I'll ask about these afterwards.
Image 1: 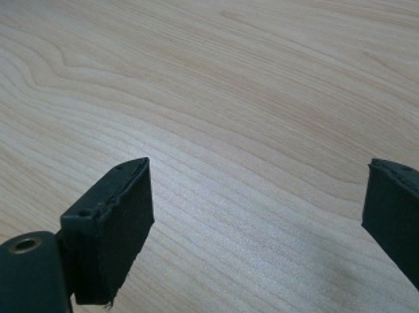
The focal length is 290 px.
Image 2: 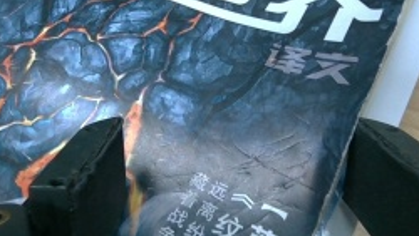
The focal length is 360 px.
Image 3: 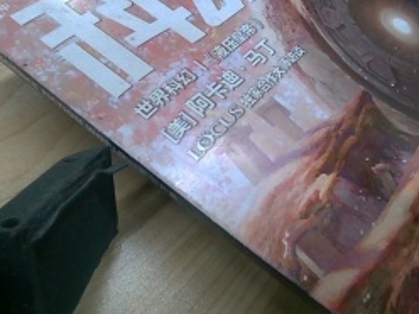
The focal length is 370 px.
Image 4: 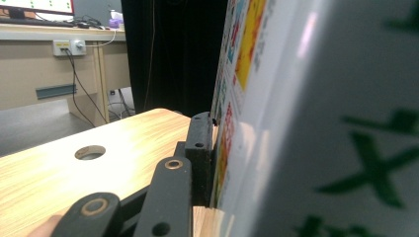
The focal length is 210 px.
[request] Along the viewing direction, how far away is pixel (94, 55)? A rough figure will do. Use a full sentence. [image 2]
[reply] Pixel (94, 55) appears at a camera distance of 13 centimeters.
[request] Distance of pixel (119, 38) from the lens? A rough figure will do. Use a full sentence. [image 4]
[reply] The photo places pixel (119, 38) at a depth of 146 centimeters.
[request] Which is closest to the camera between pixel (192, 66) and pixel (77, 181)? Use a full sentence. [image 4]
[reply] Of the two, pixel (192, 66) and pixel (77, 181), the one nearest the camera is pixel (77, 181).
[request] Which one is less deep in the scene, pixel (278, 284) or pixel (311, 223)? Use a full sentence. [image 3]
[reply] Between pixel (278, 284) and pixel (311, 223), the one that comes first in depth is pixel (311, 223).
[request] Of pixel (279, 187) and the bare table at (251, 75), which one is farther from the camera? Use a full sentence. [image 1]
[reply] Ranking the bare table at (251, 75) and pixel (279, 187) by depth, the farther comes out as the bare table at (251, 75).
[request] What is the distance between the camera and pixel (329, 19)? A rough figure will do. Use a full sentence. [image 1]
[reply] Pixel (329, 19) sits 21 centimeters from the camera.
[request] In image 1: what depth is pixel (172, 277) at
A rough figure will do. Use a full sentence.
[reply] The camera sees pixel (172, 277) at a depth of 13 centimeters.
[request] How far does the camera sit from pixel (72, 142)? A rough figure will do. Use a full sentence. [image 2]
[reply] The range from the camera to pixel (72, 142) is 8 centimeters.
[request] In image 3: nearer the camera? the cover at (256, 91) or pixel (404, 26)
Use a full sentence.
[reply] In the comparison between the cover at (256, 91) and pixel (404, 26), the closer to the camera is the cover at (256, 91).
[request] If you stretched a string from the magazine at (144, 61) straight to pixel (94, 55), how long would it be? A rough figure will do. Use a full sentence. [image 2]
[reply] Measured in 3D, the distance from the magazine at (144, 61) to pixel (94, 55) is 2 centimeters.
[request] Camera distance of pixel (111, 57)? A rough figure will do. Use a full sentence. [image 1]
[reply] From the lens, pixel (111, 57) is about 23 centimeters away.
